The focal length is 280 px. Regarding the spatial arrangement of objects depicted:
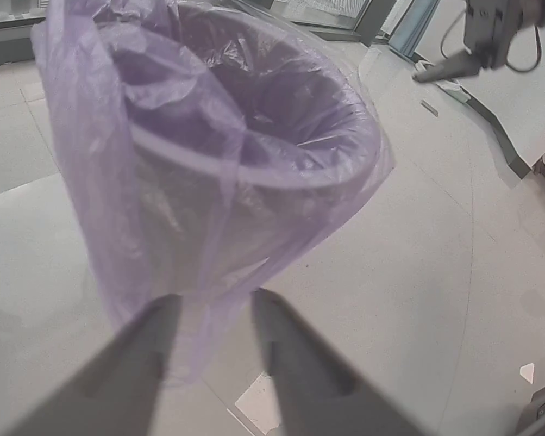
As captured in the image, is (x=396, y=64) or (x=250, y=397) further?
(x=396, y=64)

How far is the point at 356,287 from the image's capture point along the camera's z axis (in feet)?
1.42

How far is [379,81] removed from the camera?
1297mm

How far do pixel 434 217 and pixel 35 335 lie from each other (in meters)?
0.80

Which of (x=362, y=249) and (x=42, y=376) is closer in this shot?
(x=42, y=376)

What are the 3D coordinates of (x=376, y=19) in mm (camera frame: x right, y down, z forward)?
(818, -1346, 1670)

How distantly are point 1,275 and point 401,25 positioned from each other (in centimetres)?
304.8

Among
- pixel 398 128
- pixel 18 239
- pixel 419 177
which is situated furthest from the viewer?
pixel 398 128

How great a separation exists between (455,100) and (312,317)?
2.68m

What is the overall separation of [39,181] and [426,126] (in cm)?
137.1

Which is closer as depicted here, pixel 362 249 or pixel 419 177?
pixel 362 249

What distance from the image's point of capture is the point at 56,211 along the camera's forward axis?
10.69 inches

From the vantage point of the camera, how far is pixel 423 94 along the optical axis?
1.64 m

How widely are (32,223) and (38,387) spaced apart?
6.92 inches

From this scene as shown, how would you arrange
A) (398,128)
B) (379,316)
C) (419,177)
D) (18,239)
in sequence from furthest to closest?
(398,128) > (419,177) > (379,316) > (18,239)

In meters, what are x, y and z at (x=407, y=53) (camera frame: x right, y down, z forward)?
(1.361, -1.464, 2.308)

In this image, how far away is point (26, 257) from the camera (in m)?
0.23

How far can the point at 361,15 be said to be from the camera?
1.67 m

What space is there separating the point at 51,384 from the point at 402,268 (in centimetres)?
53.3

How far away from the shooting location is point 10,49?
29.9 centimetres

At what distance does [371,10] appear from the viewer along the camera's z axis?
5.384 feet

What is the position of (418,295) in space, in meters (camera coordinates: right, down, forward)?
(0.259, 0.143, 0.493)

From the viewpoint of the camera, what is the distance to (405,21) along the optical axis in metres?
2.12
